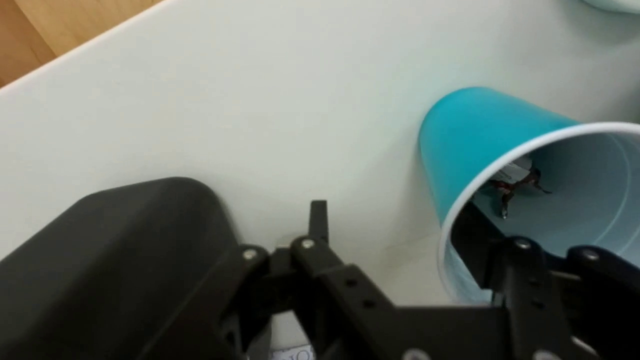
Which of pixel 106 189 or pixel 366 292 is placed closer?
pixel 366 292

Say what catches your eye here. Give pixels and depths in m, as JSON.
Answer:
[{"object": "cup", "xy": [469, 129], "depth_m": 0.162}]

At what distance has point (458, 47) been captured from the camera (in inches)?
8.65

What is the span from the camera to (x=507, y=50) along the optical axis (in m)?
0.22

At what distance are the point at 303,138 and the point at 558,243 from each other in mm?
158

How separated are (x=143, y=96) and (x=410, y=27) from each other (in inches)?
6.81

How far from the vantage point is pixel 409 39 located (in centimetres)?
21.8

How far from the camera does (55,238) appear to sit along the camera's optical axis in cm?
20.6

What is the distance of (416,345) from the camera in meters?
0.07

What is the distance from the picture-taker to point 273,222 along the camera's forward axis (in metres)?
0.28

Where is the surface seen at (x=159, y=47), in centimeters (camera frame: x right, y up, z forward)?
(-10.0, 8.1, 22.3)

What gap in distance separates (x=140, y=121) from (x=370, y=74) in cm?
15.5

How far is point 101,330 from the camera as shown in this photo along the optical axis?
0.483 ft

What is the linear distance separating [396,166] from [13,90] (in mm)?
258

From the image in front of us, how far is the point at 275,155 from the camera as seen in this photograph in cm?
25.6

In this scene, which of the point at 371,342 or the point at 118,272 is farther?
the point at 118,272

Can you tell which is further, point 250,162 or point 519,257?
point 250,162

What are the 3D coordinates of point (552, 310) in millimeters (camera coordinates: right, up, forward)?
(50, -29, 81)
